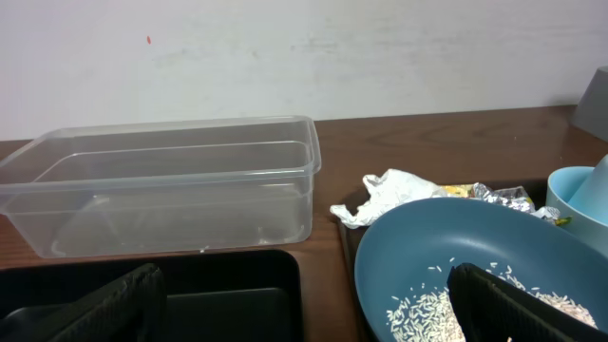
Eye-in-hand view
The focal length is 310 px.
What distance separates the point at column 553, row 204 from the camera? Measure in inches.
It's roughly 12.0 in from the lens.
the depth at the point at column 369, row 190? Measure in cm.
It's roughly 37.1 cm from the lens.
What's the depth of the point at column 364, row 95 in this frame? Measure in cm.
60.7 cm, roughly.
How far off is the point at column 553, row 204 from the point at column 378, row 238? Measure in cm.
Best guess: 18.6 cm.
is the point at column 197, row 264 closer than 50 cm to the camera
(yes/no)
yes
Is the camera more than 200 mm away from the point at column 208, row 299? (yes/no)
yes
